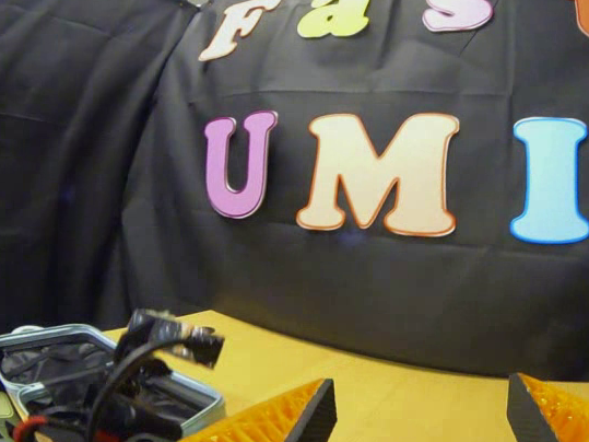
the surface at [479, 158] compared to the surface at [187, 199], nearer: the surface at [479, 158]
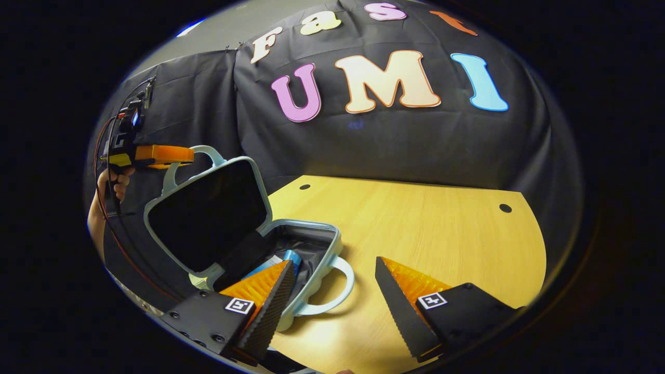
the blue bottle at [290, 256] compared to the surface at [410, 83], nearer: the blue bottle at [290, 256]
